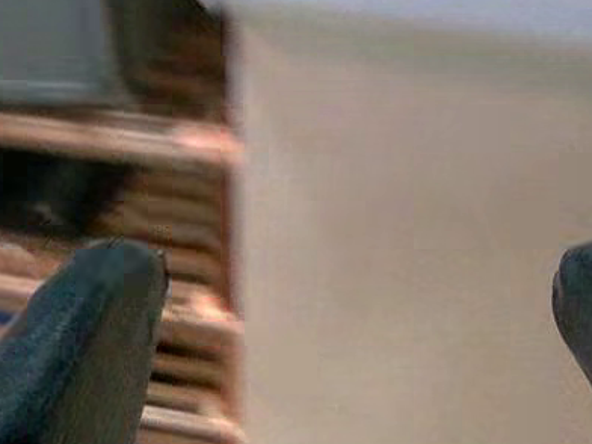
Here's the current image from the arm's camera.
Prompt: Estimate how far from the lens the spot at pixel x=138, y=274 is.
A. 86 millimetres
B. 54 millimetres
Response: A.

Prompt: Given 900 millimetres, is the spot at pixel x=209, y=293 nearer the camera than that?
A. Yes
B. No
Response: A.

Prompt: Looking at this photo, is the spot at pixel x=269, y=269 farther from the camera than the spot at pixel x=310, y=6?
A. No
B. Yes
Response: B.

Prompt: Compare the depth of the spot at pixel x=331, y=79 and the spot at pixel x=47, y=403. Which is farther?
A. the spot at pixel x=331, y=79
B. the spot at pixel x=47, y=403
Response: A.

Prompt: What distance is the spot at pixel x=70, y=64 from the camera at?
A. 93 millimetres
B. 474 millimetres
C. 160 millimetres
D. 275 millimetres
Response: B.

